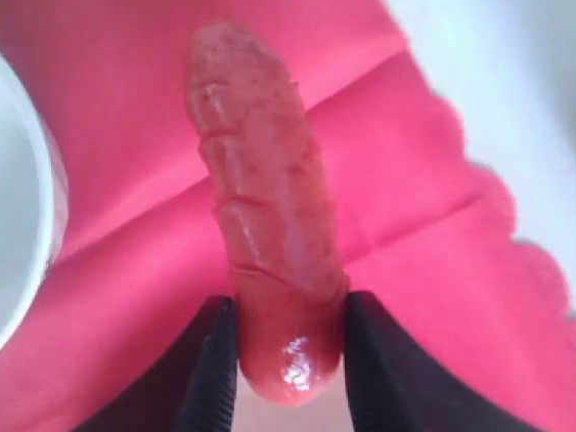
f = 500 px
**Question:** Point (506, 131) is how far from the camera (cm)?
**Answer:** 19.3

**Question:** is point (416, 373) further away than 5 cm from cam
Yes or no?
**Answer:** yes

**Question:** If I'm looking through this camera, how far away is point (403, 141) (cm)?
**Answer:** 19.1

**Question:** Give the depth of point (316, 63) relative to the camera. (in cm)
**Answer:** 19.1

**Question:** Quick one: depth of point (169, 173) (cm)?
**Answer:** 20.0

**Question:** From the camera, how far is point (31, 92) (cm)?
**Answer:** 20.3

**Question:** Find the depth of point (69, 368). (in cm)
**Answer:** 20.7

**Question:** Give the 3D distance separating point (416, 373) and point (403, 141). (in cm)
**Answer:** 12.2

